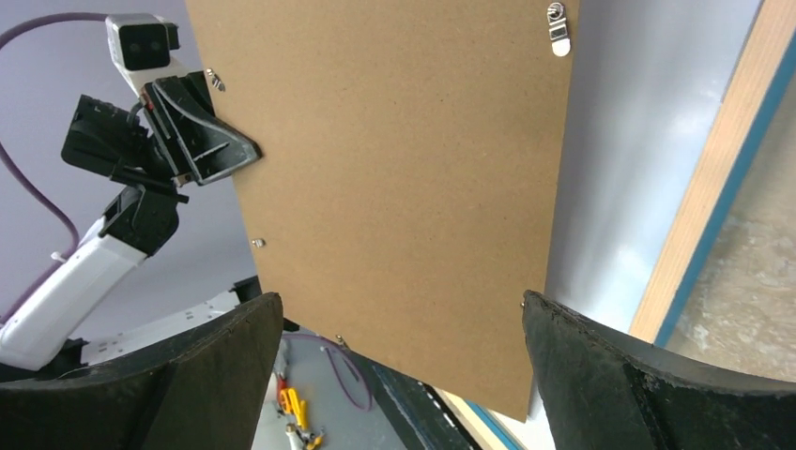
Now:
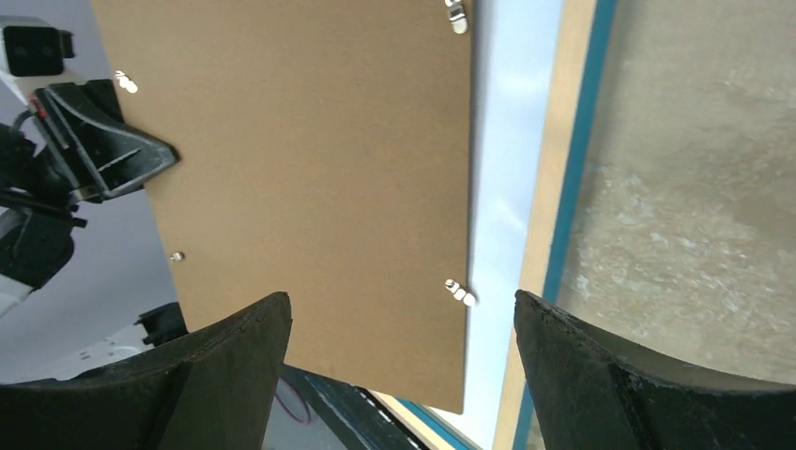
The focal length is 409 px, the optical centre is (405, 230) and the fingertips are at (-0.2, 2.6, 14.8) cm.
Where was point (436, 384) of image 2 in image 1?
[503, 393]
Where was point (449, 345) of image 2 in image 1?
[518, 361]
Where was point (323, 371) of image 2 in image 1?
[390, 364]
